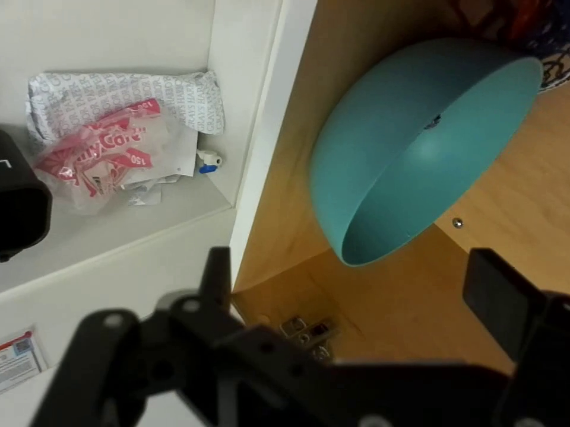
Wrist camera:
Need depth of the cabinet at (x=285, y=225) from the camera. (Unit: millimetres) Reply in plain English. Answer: The depth of the cabinet at (x=285, y=225) is 355 millimetres.
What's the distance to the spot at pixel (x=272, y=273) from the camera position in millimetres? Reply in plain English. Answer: The distance from the camera to the spot at pixel (x=272, y=273) is 405 millimetres.
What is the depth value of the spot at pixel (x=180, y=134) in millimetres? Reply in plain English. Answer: The distance from the camera to the spot at pixel (x=180, y=134) comes out to 865 millimetres.
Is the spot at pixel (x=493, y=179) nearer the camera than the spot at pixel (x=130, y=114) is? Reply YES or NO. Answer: YES.
